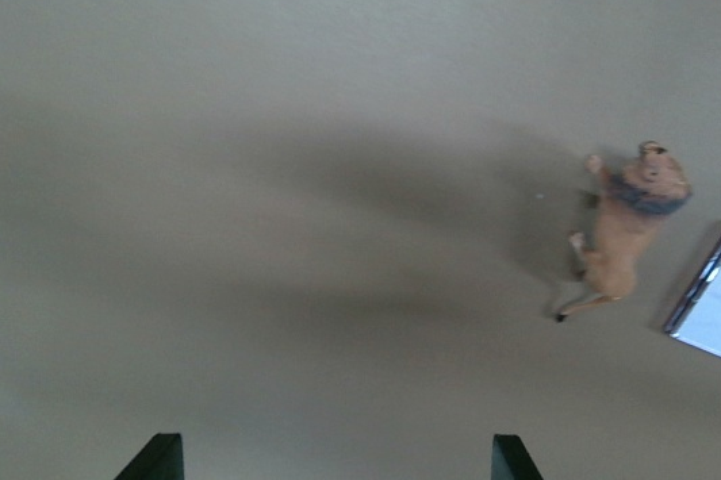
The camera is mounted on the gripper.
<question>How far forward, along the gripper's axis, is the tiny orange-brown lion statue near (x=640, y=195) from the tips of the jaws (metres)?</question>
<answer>0.106 metres.</answer>
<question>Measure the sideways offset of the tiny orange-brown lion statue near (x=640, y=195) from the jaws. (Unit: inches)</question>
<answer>5.7 inches to the right.</answer>
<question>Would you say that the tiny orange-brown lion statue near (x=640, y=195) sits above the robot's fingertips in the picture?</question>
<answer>Yes.</answer>
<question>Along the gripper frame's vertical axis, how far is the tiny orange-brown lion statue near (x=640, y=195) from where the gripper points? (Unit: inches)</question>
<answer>3.1 inches up.</answer>
